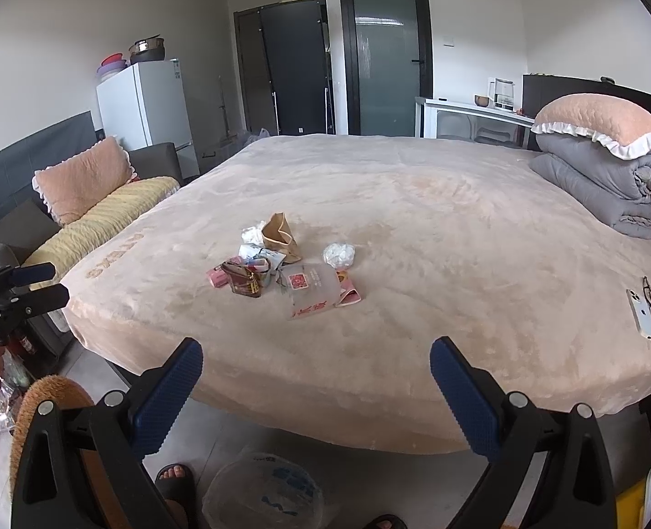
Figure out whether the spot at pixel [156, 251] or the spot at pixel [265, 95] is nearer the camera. The spot at pixel [156, 251].
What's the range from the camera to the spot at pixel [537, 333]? 0.317 metres.
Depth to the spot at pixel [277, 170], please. 0.940 metres.
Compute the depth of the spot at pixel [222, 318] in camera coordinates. 0.384 metres.
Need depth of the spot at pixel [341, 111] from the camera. 2.097 metres.
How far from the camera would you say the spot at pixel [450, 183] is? 0.756 metres.
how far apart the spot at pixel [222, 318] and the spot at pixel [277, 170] 0.692 metres.
